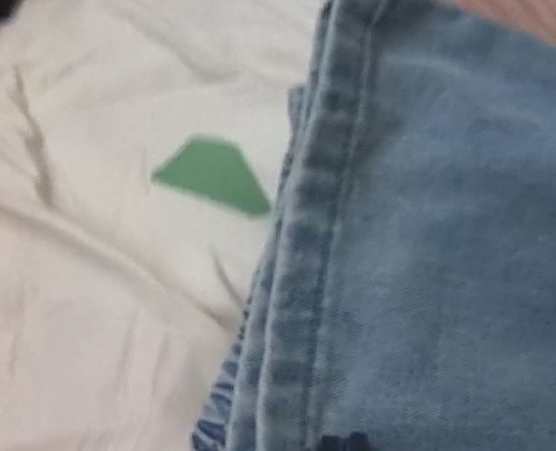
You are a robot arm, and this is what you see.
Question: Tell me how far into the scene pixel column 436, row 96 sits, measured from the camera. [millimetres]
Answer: I'd say 198 millimetres.

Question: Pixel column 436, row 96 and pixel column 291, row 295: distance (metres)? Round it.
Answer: Around 0.10 metres.

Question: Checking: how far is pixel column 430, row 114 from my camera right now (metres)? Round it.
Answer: Estimated at 0.19 metres.

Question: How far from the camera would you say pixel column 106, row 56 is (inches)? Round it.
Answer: Around 11 inches.

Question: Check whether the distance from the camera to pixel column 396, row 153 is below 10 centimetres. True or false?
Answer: false

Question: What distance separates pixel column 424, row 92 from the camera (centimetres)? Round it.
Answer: 20 centimetres, roughly.

